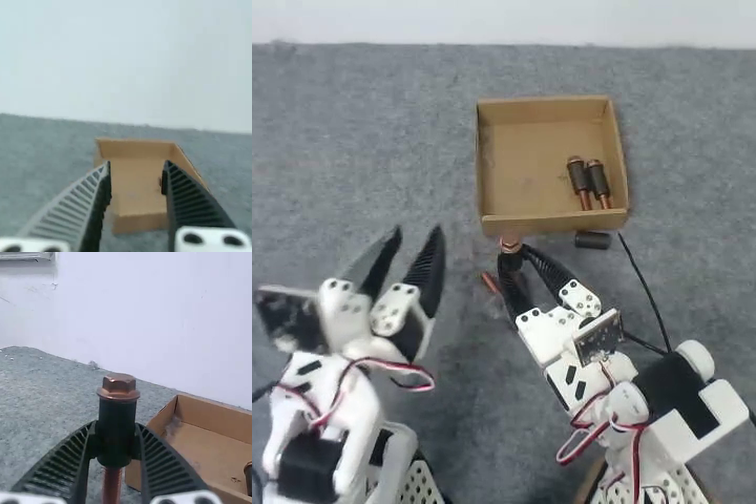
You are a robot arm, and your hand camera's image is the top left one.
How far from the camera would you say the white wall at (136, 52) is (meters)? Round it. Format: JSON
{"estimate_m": 0.48}
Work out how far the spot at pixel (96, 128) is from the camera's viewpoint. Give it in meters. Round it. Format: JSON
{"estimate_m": 0.46}
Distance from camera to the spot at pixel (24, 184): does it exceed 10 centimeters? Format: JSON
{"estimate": true}
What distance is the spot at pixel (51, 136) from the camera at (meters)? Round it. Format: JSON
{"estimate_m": 0.40}
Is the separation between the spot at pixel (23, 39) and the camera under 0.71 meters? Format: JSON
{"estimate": true}
